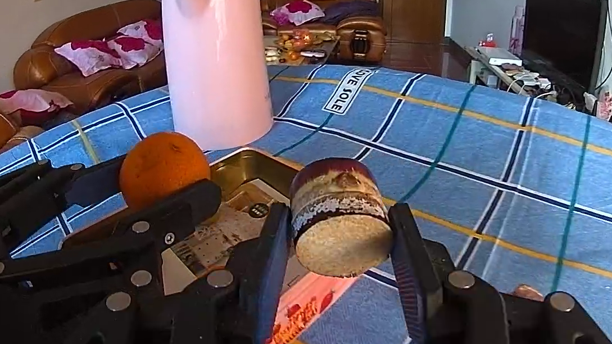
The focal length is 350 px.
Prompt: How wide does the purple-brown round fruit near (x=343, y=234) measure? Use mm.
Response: Approximately 29 mm.

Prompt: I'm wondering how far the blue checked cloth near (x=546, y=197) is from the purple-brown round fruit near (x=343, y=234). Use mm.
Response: Straight line: 282 mm.

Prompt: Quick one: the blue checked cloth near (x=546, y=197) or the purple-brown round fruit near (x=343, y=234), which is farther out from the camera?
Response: The blue checked cloth is deeper.

